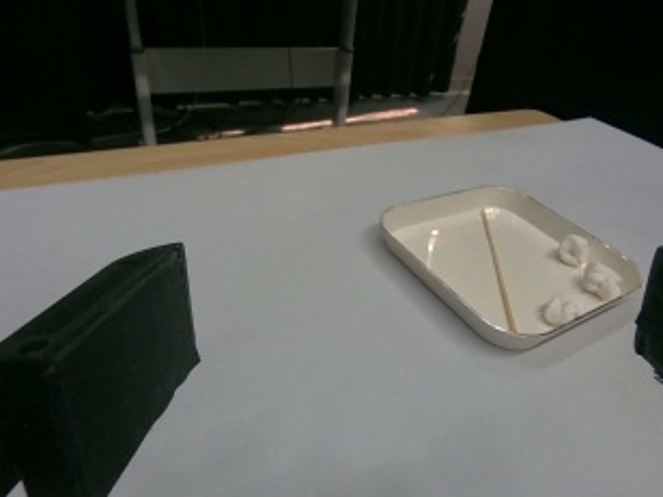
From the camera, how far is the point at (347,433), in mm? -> 214 millimetres
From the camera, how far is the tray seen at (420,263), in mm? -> 298 millimetres
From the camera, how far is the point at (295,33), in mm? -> 1891 millimetres
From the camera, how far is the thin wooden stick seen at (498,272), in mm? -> 324 millimetres
